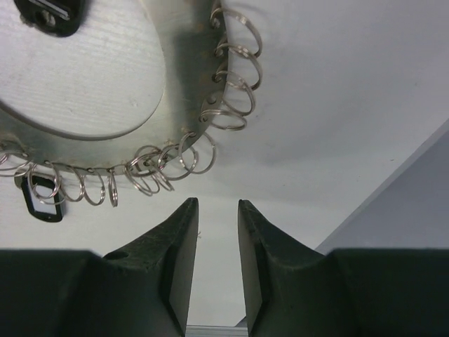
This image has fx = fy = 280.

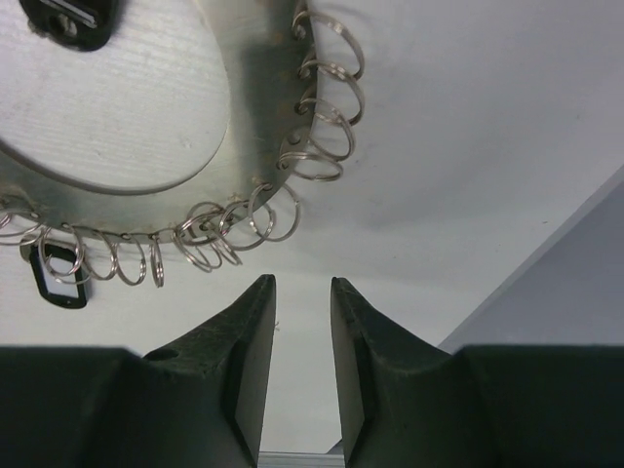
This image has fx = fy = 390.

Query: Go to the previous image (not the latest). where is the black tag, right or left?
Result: Left.
